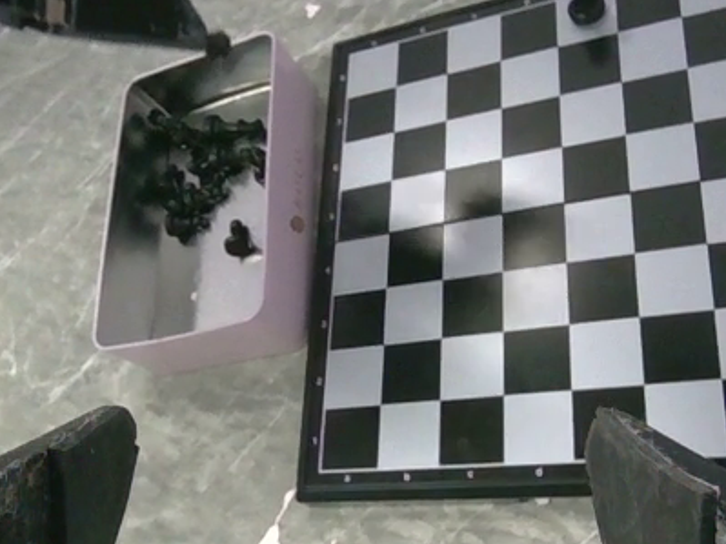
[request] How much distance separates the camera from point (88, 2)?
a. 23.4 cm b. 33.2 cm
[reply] b.
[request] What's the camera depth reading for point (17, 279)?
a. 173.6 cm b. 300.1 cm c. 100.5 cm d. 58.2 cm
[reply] d.
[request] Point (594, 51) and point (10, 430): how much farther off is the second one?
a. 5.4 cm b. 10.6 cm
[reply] b.
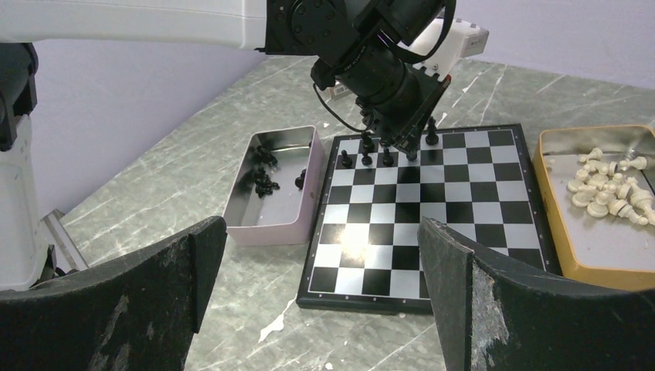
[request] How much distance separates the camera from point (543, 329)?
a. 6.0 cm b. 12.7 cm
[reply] a.
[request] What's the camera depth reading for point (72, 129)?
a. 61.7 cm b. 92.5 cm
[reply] a.
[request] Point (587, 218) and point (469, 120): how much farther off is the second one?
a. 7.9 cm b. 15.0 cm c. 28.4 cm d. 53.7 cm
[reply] b.
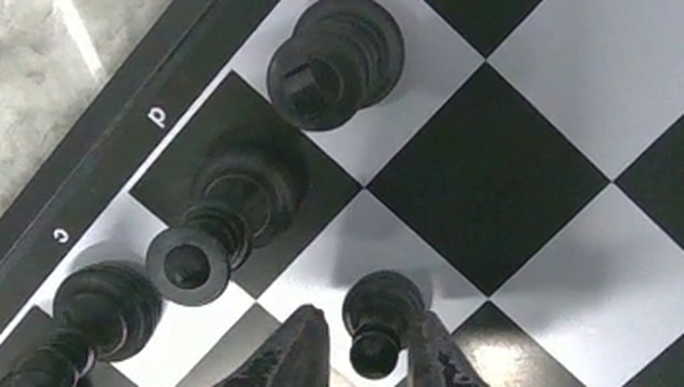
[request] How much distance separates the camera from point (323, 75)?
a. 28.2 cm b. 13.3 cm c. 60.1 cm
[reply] b.
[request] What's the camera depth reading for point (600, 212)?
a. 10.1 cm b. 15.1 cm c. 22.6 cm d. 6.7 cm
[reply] b.
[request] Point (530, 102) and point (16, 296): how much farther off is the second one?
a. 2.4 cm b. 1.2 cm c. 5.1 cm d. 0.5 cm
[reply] a.
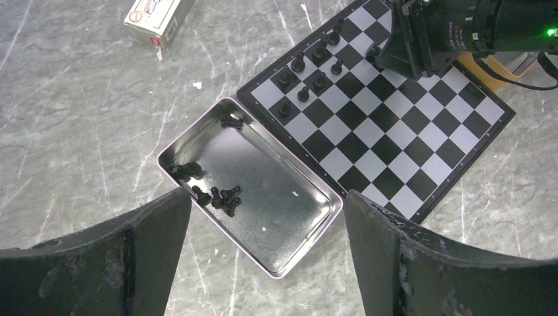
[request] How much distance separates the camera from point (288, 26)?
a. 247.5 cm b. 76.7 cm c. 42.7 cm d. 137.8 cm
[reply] c.
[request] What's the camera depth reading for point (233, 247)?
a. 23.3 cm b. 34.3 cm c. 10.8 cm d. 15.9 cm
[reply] b.
